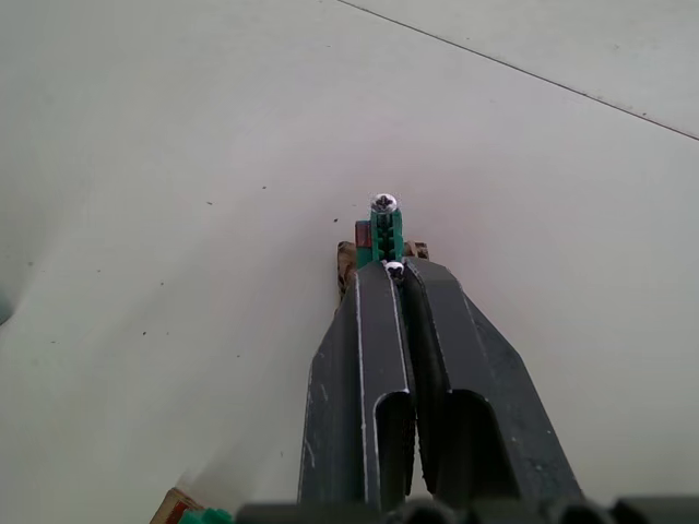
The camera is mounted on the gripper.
Can you tell me whether the surface at (437, 322) or the small screw at (393, 266) is closer to the camera? surface at (437, 322)
camera to the green strip at (382, 233) distance pls
Give it in meters. Leave out the unit. 0.106
Give the depth of the surface at (238, 437) relative to the camera. Give it in meters. Leave out the unit. 0.104
How much more depth does the surface at (475, 47) have than the surface at (417, 318) in meters? Leave out the unit. 0.103
